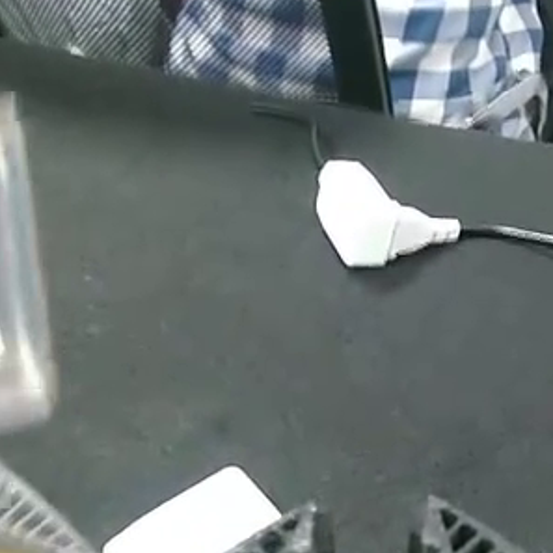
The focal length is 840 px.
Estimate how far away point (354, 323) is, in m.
0.337
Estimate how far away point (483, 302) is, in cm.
34.7
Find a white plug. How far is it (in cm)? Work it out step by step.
Pixel: (371, 229)
Edges: (350, 268), (392, 197)
Size in the image = sqrt((392 - 350)^2 + (268 - 197)^2) = 82 px
Physical size ≈ 3.6 cm
Distance = focal length * physical size / size in the image = 840 * 3.6 / 82 = 36.9 cm
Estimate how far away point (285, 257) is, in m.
0.367
